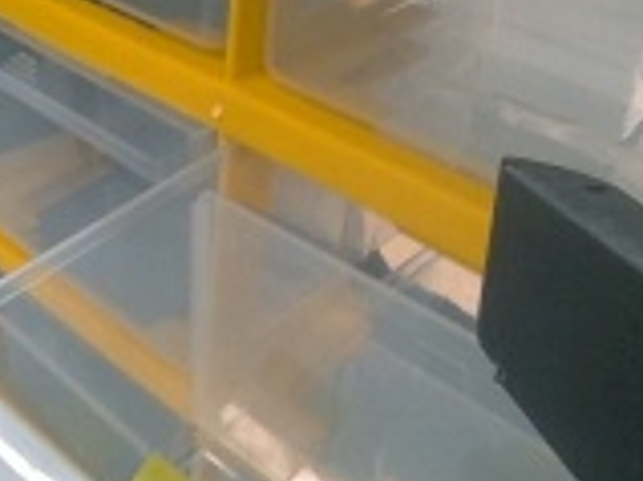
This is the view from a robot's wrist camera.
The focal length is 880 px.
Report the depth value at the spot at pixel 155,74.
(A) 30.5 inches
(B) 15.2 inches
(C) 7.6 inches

C

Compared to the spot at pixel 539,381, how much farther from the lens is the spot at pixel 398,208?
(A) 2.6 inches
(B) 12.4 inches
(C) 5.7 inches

A

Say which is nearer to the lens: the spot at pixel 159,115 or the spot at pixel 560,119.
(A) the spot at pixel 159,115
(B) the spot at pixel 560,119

B

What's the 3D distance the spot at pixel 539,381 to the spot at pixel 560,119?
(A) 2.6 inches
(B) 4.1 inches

A

